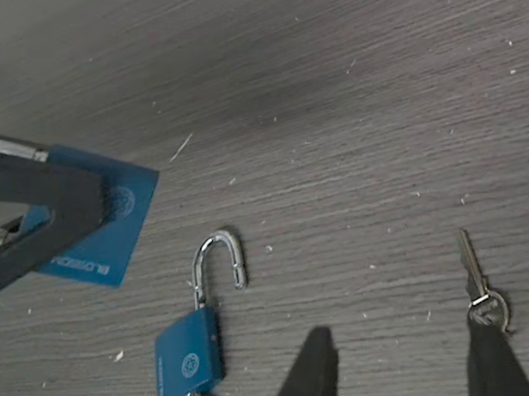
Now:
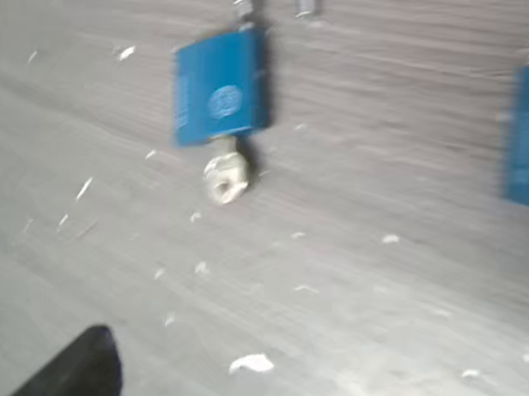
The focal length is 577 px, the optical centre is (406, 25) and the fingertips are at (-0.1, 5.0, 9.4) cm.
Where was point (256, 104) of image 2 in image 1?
[212, 360]
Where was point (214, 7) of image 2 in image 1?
[180, 299]
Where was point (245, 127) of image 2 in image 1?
[206, 380]
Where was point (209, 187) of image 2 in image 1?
out of view
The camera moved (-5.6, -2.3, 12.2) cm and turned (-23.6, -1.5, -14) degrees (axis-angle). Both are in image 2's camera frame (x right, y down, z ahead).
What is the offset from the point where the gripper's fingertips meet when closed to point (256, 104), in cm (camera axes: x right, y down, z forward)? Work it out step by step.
In image 1: (212, 360)
Lens distortion: small, but non-square pixels can throw off triangulation
Depth by eye ≈ 20.3 cm
Right of the camera ≈ -5.2 cm
Down from the camera ≈ 2.6 cm
Offset = (right, down, depth) - fingertips = (-5.2, 2.6, 20.3) - (-0.1, 5.0, 9.4) = (-5.1, -2.4, 10.9) cm
If I closed now, would that point be between the fingertips? no
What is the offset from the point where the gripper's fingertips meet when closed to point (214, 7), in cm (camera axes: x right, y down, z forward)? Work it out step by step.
In image 1: (180, 299)
Lens distortion: small, but non-square pixels can throw off triangulation
Depth by eye ≈ 23.5 cm
Right of the camera = (x - centre x) × depth / focal length = (214 - 406) × 23.5 / 577 = -7.8 cm
Down from the camera = (y - centre y) × depth / focal length = (7 - 25) × 23.5 / 577 = -0.7 cm
Offset = (right, down, depth) - fingertips = (-7.8, -0.7, 23.5) - (-0.1, 5.0, 9.4) = (-7.7, -5.7, 14.1) cm
If I closed now, would that point be between the fingertips? no
